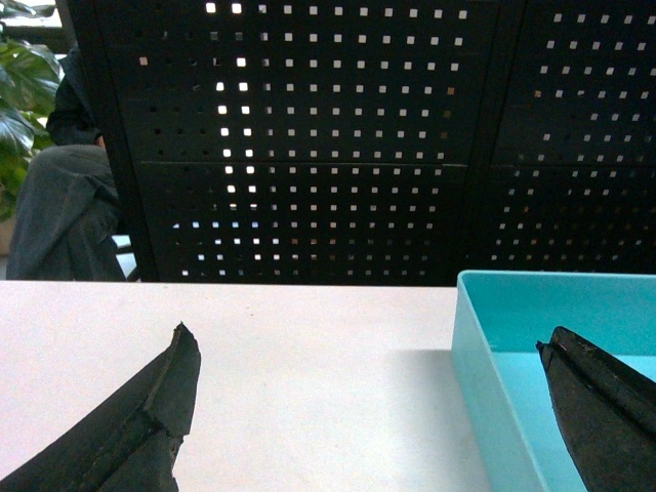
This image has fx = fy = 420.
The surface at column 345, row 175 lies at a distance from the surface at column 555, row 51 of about 38.1 cm.
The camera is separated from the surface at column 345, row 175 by 73.5 cm.
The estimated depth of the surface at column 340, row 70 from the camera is 64.2 cm.
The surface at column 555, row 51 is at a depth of 64.4 cm.
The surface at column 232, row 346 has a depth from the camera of 44.5 cm.
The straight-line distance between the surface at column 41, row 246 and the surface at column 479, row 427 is 112.2 cm.
